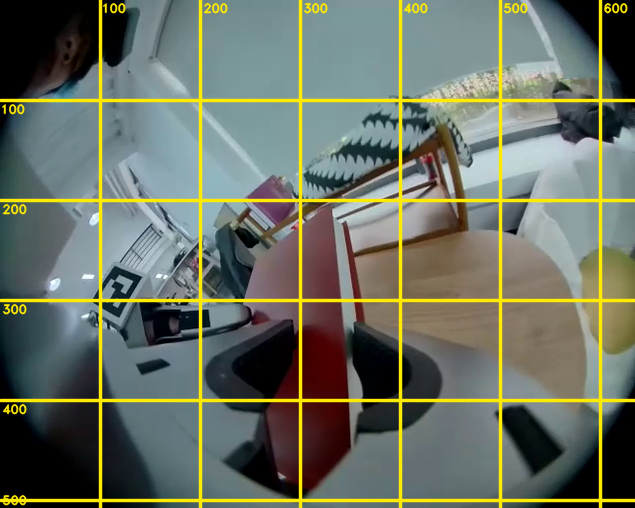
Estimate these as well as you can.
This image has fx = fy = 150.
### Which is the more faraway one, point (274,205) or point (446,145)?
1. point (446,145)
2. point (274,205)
2

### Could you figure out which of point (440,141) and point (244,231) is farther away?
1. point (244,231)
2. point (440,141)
1

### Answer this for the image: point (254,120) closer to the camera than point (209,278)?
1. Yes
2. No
1

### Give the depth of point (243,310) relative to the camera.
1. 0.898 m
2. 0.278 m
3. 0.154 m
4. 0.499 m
3

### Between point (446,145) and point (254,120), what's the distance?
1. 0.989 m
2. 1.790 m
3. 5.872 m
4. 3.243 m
1

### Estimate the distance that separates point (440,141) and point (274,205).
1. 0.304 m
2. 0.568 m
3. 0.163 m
2

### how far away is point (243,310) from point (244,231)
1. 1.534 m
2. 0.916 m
2

